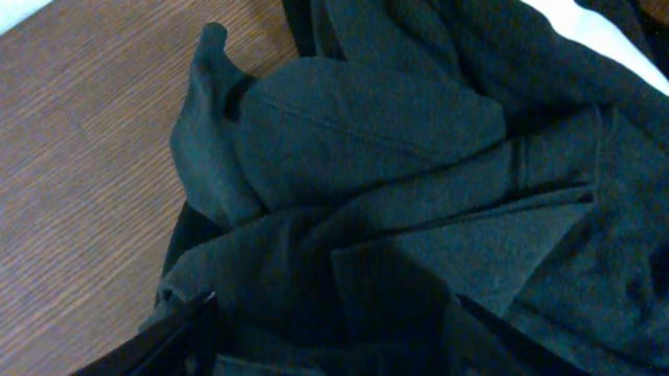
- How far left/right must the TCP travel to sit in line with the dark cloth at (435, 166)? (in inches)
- It's 1.3 inches right.
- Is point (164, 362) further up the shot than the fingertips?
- No.
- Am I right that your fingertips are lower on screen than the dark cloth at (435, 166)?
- Yes.
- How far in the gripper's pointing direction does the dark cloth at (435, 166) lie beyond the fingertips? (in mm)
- Looks like 28 millimeters.
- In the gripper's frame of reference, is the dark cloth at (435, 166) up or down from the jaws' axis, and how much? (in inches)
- Shift 1.3 inches up.
